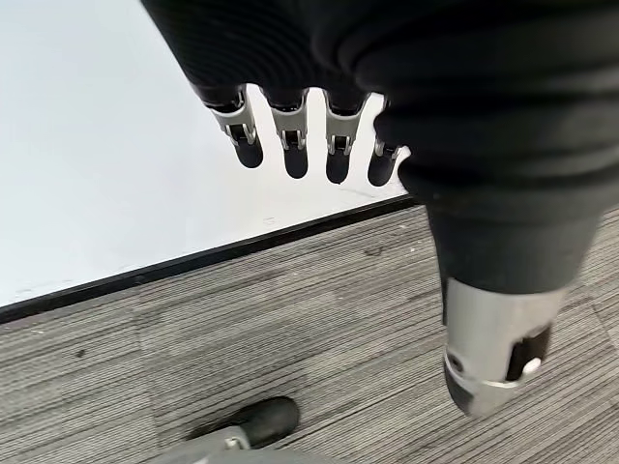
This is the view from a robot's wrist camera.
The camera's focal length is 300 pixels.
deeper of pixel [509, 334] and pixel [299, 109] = pixel [299, 109]
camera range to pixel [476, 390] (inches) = 3
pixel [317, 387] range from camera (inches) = 21
